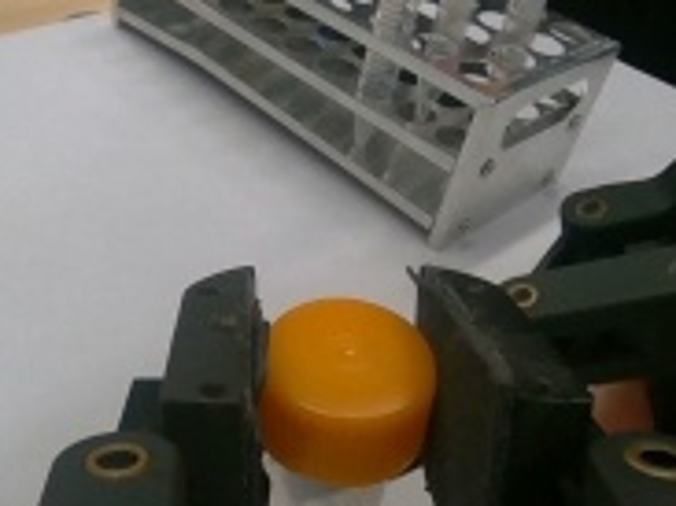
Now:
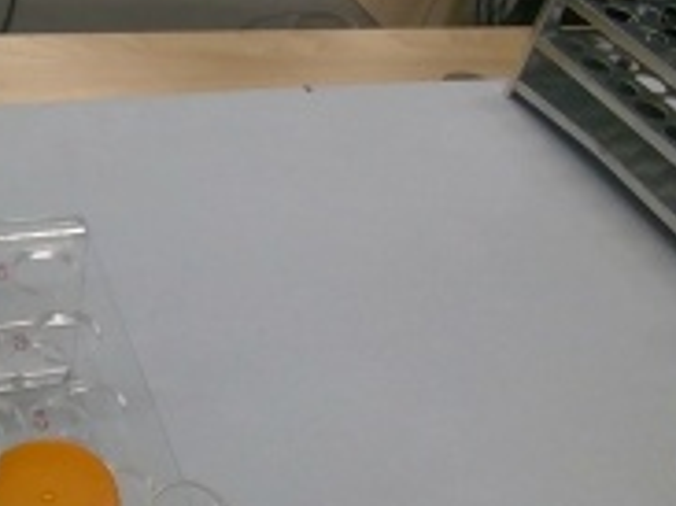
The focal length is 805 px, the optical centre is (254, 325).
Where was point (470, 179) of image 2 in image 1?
[63, 124]
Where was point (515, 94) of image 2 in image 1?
[121, 22]
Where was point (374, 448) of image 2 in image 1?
out of view
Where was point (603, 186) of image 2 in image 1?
[219, 97]
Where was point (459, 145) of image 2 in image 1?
[52, 91]
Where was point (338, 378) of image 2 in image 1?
out of view
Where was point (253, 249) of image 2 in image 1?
out of view
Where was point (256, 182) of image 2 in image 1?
out of view
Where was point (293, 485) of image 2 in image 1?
out of view
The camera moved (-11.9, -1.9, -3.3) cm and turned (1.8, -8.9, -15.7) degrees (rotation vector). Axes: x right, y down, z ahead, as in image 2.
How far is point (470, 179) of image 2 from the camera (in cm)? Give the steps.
Match in image 1: (63, 124)
Lens distortion: small
Corrected for the turn = (63, 124) rotated by (-1.8, 8.9, 15.7) degrees = (247, 128)
Parallax in x = 247 − 470 = -223 px
Pixels from centre = 247 − 254 = -7 px
Depth = (focal length × move right − pixels from centre × move ahead) / parallax = (805 × (-11.9) − (-7) × (-3.3)) / (-223) = (-9579.5 − 23.1) / (-223) = -9602.6 / (-223) = 43.1 cm
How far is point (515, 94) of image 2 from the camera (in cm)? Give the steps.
Match in image 1: (121, 22)
Lens distortion: small
Corrected for the turn = (121, 22) rotated by (-1.8, 8.9, 15.7) degrees = (328, 45)
Parallax in x = 328 − 515 = -187 px
Pixels from centre = 328 − 254 = 74 px
Depth = (focal length × move right − pixels from centre × move ahead) / parallax = (805 × (-11.9) − 74 × (-3.3)) / (-187) = (-9579.5 − (-244.2)) / (-187) = -9335.3 / (-187) = 49.9 cm
